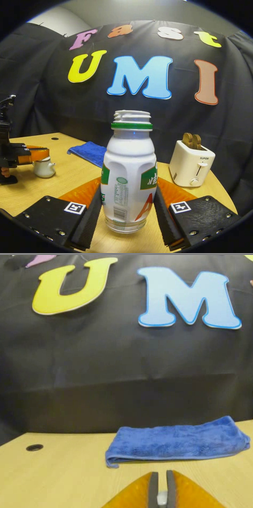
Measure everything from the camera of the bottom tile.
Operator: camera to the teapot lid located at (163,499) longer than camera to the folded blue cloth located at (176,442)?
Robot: no
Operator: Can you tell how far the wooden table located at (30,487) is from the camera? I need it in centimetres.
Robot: 23.9 cm
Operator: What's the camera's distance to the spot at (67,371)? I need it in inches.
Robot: 22.3 in
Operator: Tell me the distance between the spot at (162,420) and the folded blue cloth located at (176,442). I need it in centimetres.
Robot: 17.3 cm
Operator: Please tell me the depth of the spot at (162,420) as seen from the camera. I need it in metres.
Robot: 0.544 m
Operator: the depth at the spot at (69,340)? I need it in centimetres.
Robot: 56.7 cm
